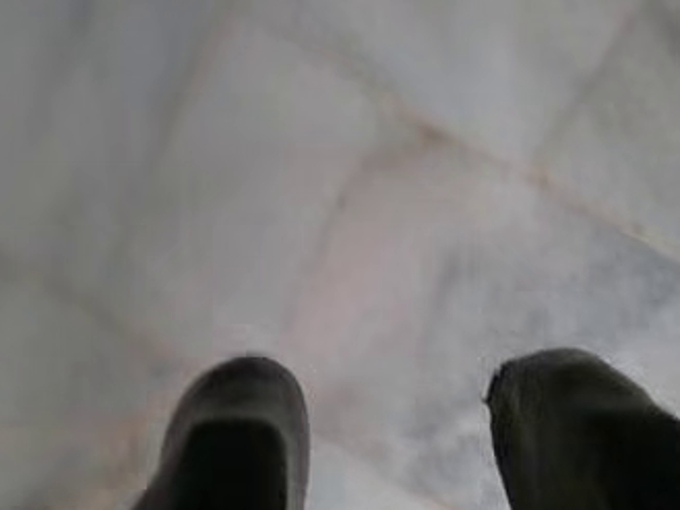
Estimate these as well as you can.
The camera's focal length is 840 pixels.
Looking at this photo, what's the depth of the pale marbled floor tiles near x=488, y=139, in cm? Round it.
68 cm
Depth to the surface at x=348, y=261, please. Measure in cm. Round it.
66 cm
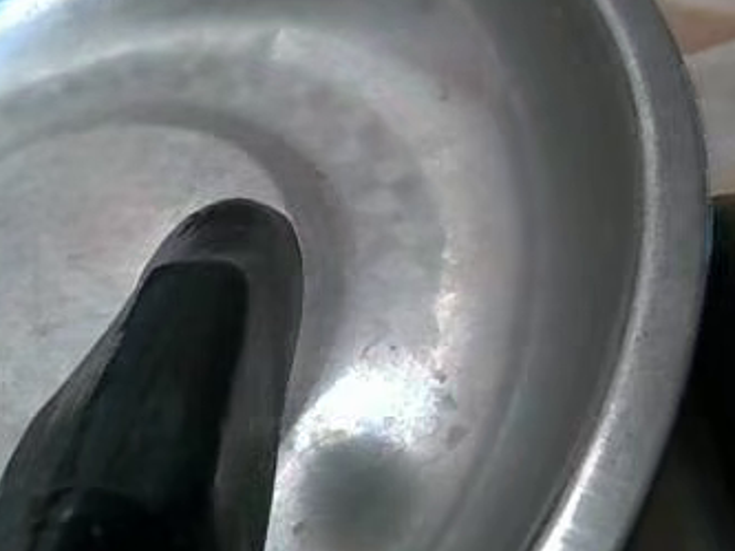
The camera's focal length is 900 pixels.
Looking at this photo, what's the depth of the plate near x=23, y=150, in cm? Round it.
18 cm
Depth to the surface at x=310, y=391, please. Measure in cm. Round it.
13 cm
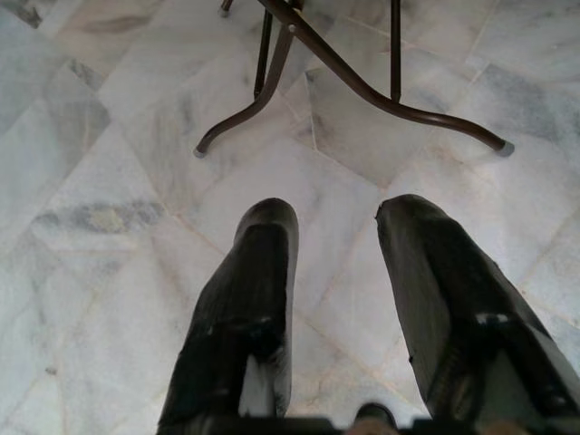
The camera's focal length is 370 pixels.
Looking at this photo, what's the depth of the surface at x=91, y=216, in cm? Round it.
92 cm
Depth to the table legs near x=344, y=76, please. Measure in cm. Round it.
56 cm
